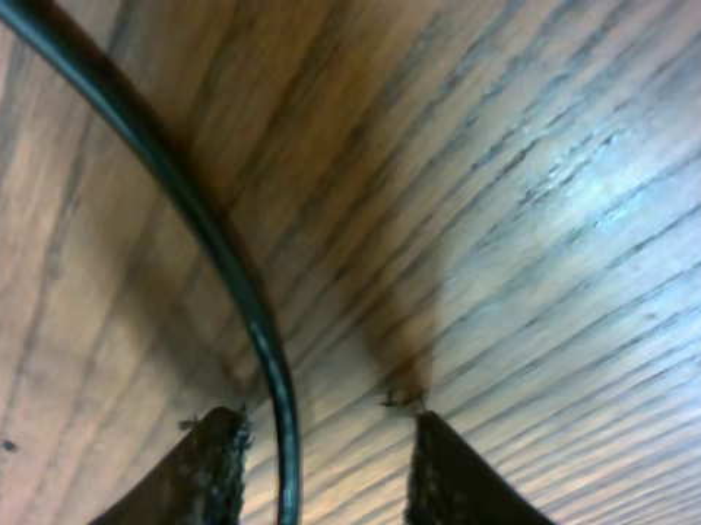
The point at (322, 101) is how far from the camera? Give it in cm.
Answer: Roughly 6.0 cm from the viewpoint.
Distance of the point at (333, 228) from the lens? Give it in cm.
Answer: The camera is 7.2 cm from the point at (333, 228).
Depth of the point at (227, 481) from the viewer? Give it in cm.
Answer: 7.5 cm, roughly.
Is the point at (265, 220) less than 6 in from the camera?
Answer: Yes.
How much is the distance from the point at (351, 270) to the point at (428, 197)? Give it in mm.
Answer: They're about 18 mm apart.
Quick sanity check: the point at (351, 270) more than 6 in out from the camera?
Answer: No.
